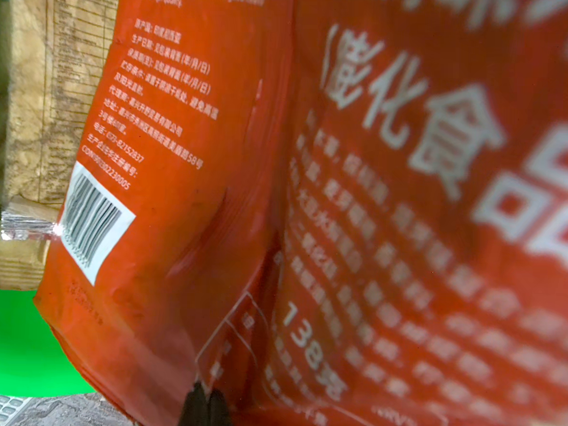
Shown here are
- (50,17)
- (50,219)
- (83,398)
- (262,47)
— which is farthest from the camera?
(83,398)

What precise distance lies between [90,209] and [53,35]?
0.254ft

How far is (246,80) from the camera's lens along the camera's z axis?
9.6 cm

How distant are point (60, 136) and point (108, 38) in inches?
1.94

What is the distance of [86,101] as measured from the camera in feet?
0.459

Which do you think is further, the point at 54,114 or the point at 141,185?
the point at 54,114

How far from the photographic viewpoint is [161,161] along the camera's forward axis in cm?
10.4

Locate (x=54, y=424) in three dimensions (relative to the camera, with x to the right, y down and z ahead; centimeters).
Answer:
(-22.4, 19.6, 26.9)

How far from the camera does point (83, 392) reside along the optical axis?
6.07 inches

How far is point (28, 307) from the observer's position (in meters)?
0.148

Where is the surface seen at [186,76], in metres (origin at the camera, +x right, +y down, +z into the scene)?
(-0.033, -0.042, 0.104)

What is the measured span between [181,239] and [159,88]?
0.166ft

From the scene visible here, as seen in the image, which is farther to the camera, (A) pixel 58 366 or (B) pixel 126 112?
(A) pixel 58 366

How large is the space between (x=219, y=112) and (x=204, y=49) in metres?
0.021

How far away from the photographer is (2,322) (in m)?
0.134

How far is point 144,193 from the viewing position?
10.4cm

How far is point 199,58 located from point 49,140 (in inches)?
3.58

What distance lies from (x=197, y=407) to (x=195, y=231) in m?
0.047

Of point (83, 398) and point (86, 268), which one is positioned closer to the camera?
point (86, 268)

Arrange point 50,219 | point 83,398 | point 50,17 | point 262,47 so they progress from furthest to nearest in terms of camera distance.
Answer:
point 83,398 → point 50,219 → point 50,17 → point 262,47

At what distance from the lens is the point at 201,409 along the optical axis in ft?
0.258

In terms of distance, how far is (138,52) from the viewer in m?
0.114

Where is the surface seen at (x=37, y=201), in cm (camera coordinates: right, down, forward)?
(-12.3, -0.6, 13.9)
